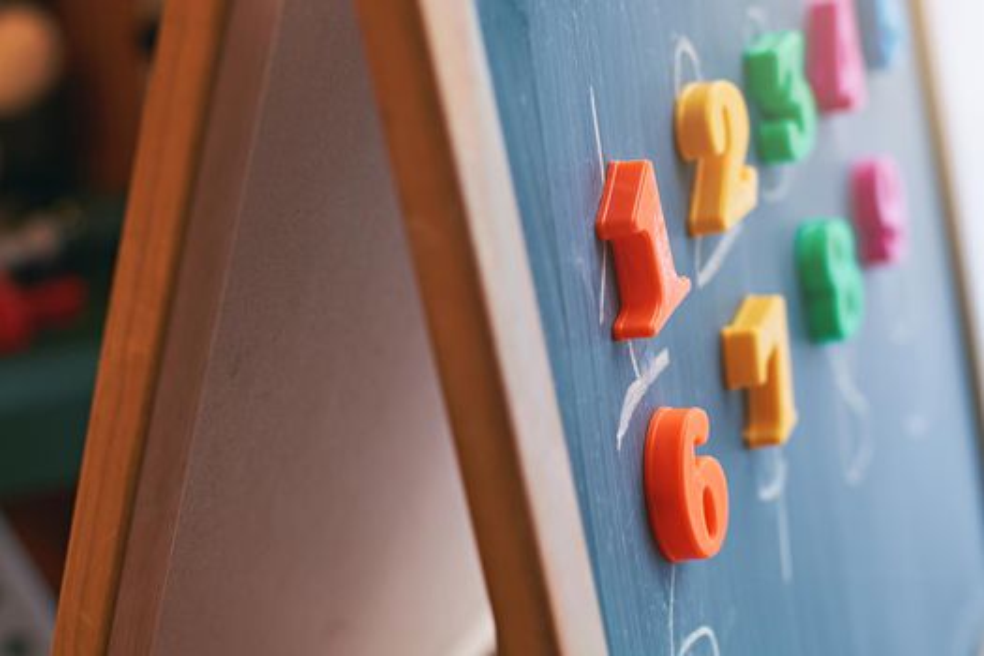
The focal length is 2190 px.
distance from the colorful plastic magnet at (640, 250) to the orange number 6 magnet at (683, 486) (mm) = 51
nearer the camera, point (833, 417) or the colorful plastic magnet at (640, 250) = colorful plastic magnet at (640, 250)
more remote of the pink magnet at (879, 210) and the orange number 6 magnet at (683, 486) = pink magnet
